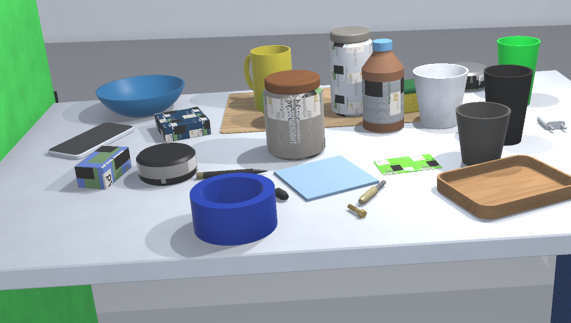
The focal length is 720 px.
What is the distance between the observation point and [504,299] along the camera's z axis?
182.2cm

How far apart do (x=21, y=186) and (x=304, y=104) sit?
1.393ft

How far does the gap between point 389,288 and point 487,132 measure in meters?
1.00

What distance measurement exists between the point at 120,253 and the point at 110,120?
50.5 cm

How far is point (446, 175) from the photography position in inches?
37.63

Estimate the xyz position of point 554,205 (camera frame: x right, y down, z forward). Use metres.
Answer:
(0.329, 0.054, 0.886)

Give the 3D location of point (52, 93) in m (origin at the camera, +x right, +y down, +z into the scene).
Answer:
(-0.457, -0.134, 1.422)

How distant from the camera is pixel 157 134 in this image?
3.993 feet

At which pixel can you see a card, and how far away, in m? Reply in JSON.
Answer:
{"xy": [407, 164], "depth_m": 1.029}

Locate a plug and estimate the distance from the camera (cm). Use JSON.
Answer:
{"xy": [371, 192], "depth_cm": 93.0}

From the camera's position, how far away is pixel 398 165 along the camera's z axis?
1.03 m

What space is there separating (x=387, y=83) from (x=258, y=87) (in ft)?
0.84

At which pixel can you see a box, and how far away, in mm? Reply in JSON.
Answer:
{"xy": [182, 124], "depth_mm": 1176}

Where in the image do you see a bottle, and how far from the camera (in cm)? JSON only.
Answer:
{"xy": [382, 89], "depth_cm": 112.2}

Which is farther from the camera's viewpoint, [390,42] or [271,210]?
[390,42]

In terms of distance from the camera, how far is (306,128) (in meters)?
1.05

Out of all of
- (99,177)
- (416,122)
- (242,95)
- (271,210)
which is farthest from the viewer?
(242,95)

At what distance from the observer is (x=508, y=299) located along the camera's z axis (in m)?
1.82

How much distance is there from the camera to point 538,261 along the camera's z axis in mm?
1977

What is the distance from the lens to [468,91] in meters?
1.32

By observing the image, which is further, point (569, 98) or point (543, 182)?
point (569, 98)
